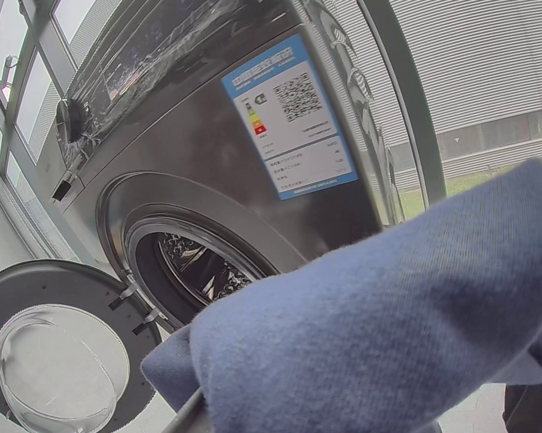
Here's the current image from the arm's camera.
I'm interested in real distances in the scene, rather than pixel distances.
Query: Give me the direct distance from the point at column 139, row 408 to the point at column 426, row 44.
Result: They're about 1338 mm apart.
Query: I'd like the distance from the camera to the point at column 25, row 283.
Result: About 339 mm from the camera.
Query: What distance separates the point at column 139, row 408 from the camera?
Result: Roughly 465 mm.
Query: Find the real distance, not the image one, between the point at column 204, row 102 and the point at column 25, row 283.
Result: Straight line: 483 mm.
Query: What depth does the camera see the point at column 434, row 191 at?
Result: It's 754 mm away.
